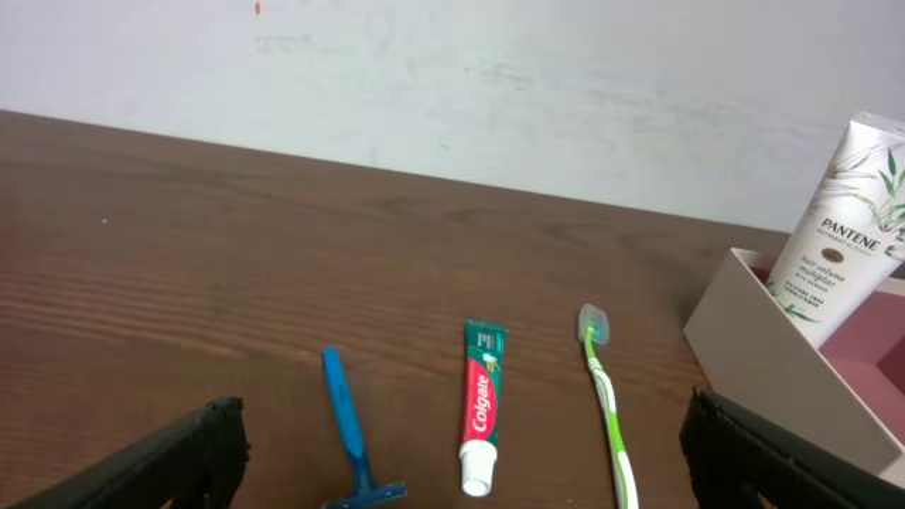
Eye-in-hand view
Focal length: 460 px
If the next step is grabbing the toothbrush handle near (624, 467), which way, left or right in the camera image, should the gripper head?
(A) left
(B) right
B

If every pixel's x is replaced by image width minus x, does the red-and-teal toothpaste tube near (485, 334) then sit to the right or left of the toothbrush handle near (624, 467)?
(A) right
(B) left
A

